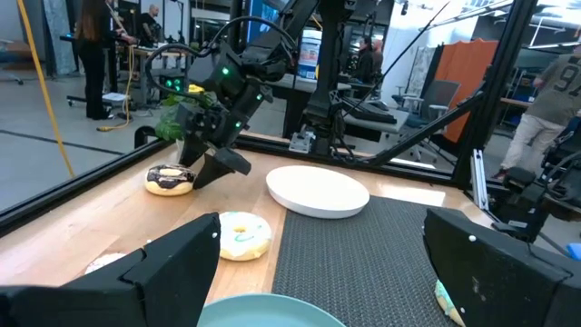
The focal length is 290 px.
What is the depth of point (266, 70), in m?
0.479
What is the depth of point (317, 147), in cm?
75.5
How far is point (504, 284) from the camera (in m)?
0.070
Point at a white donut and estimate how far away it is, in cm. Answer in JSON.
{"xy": [247, 232], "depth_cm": 38.4}
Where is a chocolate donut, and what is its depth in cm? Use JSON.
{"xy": [170, 177], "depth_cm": 48.7}
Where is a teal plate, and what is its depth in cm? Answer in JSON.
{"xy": [257, 310], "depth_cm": 28.1}
